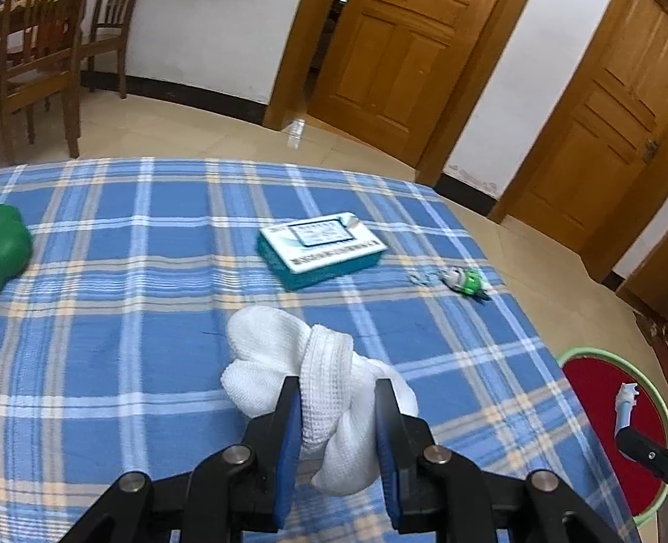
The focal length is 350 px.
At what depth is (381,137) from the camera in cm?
198.4

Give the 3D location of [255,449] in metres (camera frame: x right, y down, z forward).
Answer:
(-0.019, 0.042, 0.075)

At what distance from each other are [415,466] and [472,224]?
5.938ft

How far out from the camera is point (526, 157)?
5.208 feet

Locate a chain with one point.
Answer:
[464, 280]

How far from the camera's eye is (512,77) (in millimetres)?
1350

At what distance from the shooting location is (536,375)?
0.25 meters

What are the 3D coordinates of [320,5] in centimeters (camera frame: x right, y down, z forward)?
(-7.5, -135.5, 142.1)

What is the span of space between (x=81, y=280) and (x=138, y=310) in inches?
2.01

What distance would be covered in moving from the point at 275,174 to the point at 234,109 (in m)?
1.72

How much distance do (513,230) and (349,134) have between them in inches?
44.90

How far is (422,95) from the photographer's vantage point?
175.0cm

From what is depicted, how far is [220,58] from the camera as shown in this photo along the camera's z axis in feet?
5.26

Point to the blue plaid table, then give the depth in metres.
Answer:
[88, 366], 0.155 metres

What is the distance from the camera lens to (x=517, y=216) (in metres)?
2.01

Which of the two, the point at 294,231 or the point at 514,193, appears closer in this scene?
the point at 294,231

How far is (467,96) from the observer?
1.49 metres

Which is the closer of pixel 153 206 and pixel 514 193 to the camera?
pixel 153 206

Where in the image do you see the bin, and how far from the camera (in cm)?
[605,377], 36.7 cm

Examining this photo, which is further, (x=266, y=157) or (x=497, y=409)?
(x=266, y=157)

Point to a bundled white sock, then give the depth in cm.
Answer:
[307,354], 11.9 cm
